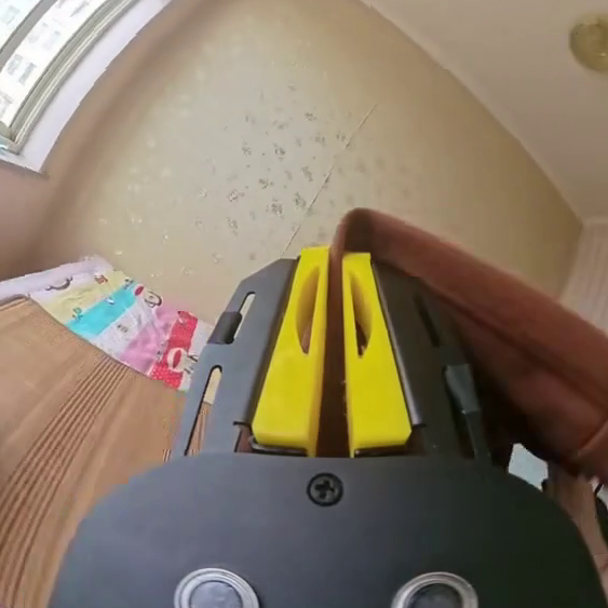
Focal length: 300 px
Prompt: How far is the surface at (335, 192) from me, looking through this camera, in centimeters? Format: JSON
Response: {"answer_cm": 174.2}

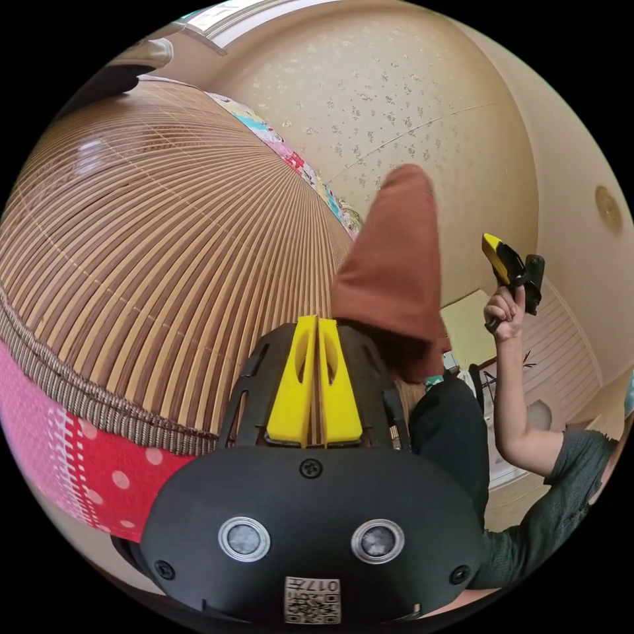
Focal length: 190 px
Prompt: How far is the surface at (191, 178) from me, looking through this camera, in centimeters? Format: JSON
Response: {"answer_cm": 12.0}

